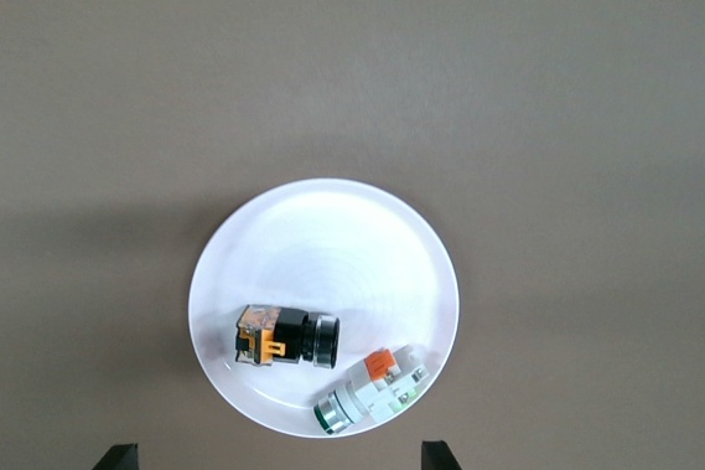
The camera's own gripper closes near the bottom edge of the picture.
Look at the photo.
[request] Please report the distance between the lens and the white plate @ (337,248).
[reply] About 33.2 centimetres
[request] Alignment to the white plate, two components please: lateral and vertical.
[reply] Right 3.1 centimetres / up 5.9 centimetres
